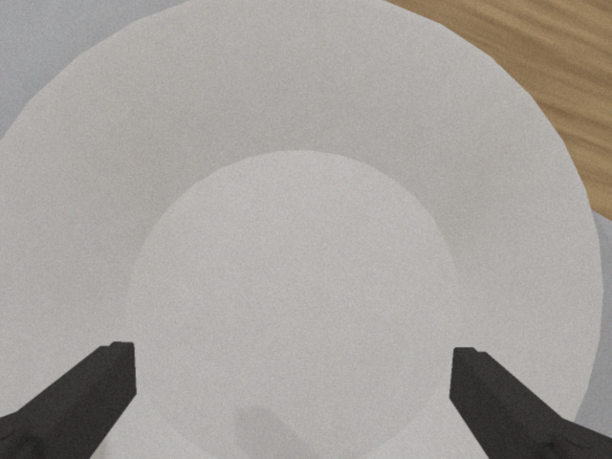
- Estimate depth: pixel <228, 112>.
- approx. 0.123 m
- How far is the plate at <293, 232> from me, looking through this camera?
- approx. 0.136 m
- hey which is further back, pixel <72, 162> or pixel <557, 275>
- pixel <557, 275>
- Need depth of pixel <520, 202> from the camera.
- approx. 0.133 m
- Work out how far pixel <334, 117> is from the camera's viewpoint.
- approx. 0.128 m
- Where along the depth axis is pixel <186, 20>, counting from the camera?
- approx. 0.110 m
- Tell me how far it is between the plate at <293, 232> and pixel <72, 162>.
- approx. 0.073 m
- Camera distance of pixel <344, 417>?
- approx. 0.147 m
